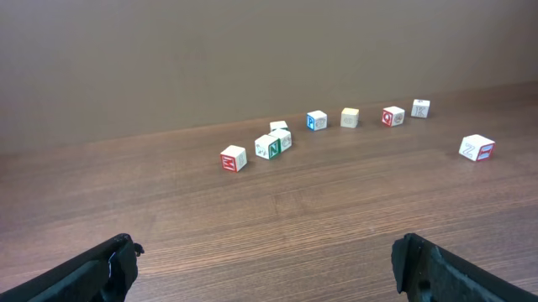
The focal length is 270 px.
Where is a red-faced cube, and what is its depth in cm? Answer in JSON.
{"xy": [392, 116], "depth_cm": 53.3}
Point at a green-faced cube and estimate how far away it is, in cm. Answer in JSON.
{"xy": [267, 145], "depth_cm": 45.8}
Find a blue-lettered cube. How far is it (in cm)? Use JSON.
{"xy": [316, 117], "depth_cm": 54.0}
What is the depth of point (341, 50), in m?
0.582
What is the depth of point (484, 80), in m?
0.679
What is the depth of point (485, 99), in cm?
62.8
